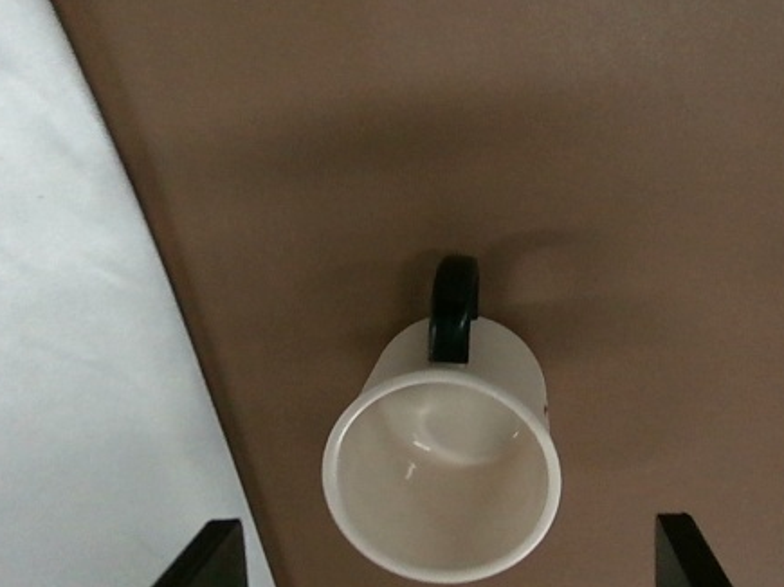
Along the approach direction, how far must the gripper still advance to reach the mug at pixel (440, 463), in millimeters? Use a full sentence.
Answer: In the pointing direction, the distance still to close between the jaws and the mug at pixel (440, 463) is 195 mm.
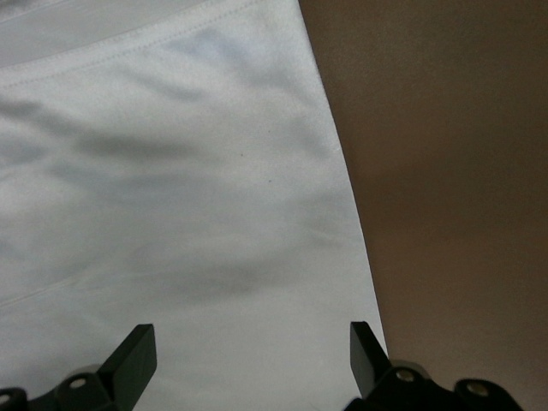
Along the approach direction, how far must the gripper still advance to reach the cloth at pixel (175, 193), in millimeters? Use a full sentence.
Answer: In the pointing direction, the distance still to close between the jaws and the cloth at pixel (175, 193) is 63 mm.
